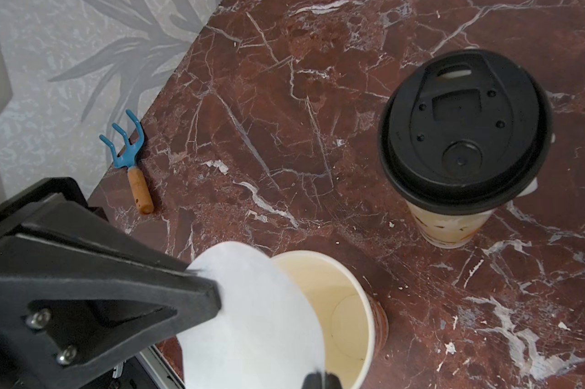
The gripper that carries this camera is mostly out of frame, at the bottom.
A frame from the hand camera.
Q1. Is the closest approach of the TCP's axis to the paper near (251,352) within 1.5 cm?
A1. No

Q2. Is the closest approach of the TCP's axis to the black lid near (467,112) within 5 cm?
A2. No

Q3. how much further does the gripper need to advance to be level with the black lid near (467,112)
In centimetres, please. No need to be exact.
A3. Approximately 11 cm

